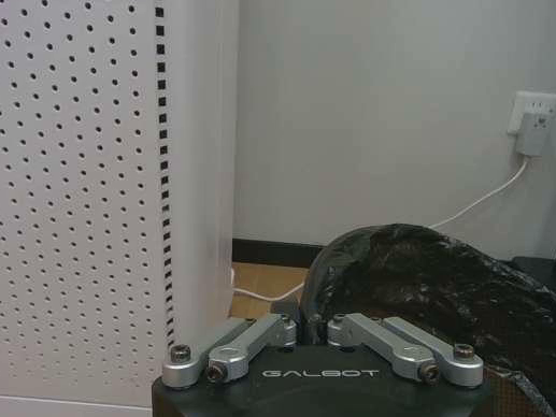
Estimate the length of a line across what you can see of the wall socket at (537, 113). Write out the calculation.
Actual span ≈ 8.2 cm
Edges: (511, 112), (554, 115)
Span in pixels = √((554 - 511)² + (115 - 112)²) = 43 px
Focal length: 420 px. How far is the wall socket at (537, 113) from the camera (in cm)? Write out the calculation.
Depth = focal length × actual span / span in pixels = 420 × 8.2 / 43 = 80.1 cm
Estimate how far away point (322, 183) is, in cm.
91.7
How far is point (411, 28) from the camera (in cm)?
79.4
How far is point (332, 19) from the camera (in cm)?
79.5
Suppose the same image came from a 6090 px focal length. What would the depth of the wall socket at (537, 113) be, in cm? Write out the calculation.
Depth = focal length × actual span / span in pixels = 6090 × 8.2 / 43 = 1161.3 cm
